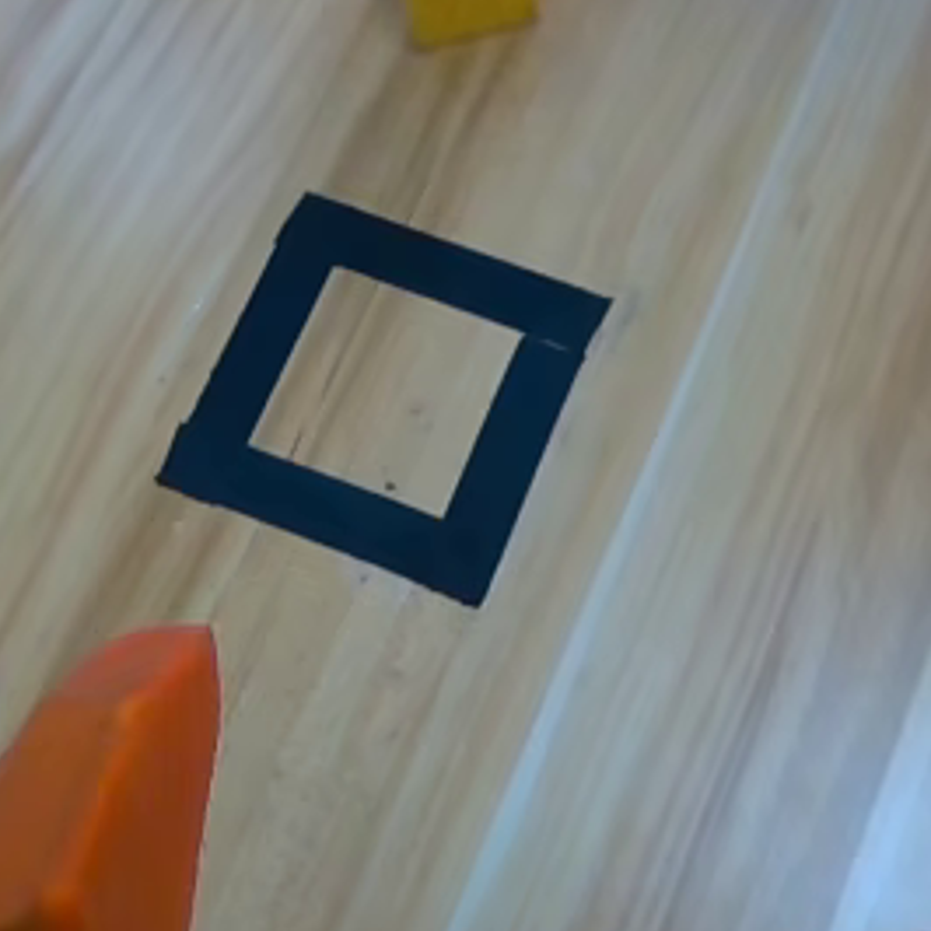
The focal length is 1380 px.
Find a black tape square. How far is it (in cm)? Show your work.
Position in the image: (449, 558)
Opposite edges: (237, 331), (541, 458)
Size in the image = sqrt((541 - 237)^2 + (458 - 331)^2) = 329 px
True size: about 10.0 cm
Distance = focal length * true size / size in the image = 1380 * 10.0 / 329 = 41.9 cm
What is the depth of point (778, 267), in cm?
40.7
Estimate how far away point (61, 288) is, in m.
0.419
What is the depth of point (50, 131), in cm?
43.4
